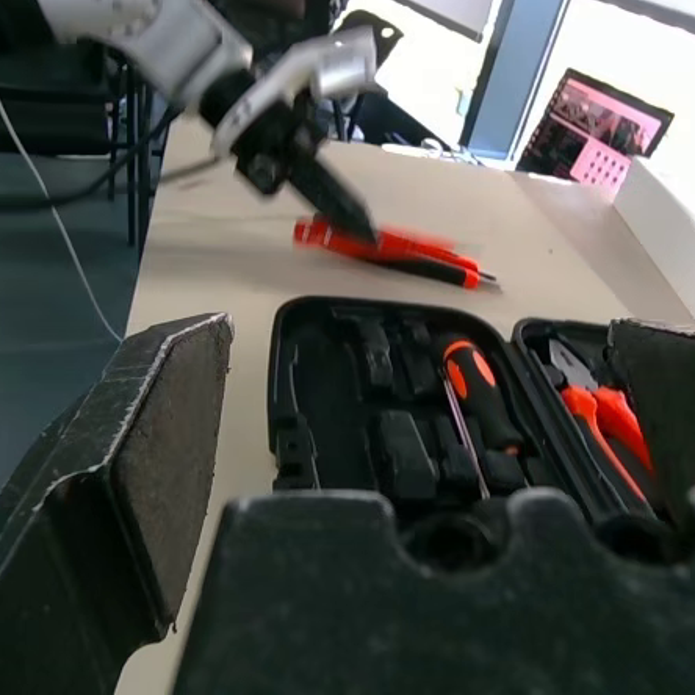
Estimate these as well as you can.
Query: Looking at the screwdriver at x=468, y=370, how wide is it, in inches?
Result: About 0.8 inches
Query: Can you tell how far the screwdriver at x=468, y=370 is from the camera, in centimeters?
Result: About 34.9 centimeters
